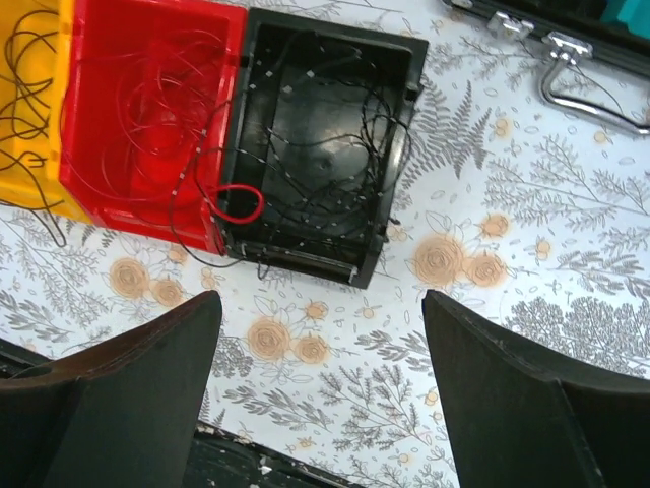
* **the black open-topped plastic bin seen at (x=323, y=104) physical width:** 117 mm
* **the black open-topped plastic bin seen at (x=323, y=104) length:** 180 mm
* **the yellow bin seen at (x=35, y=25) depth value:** 346 mm
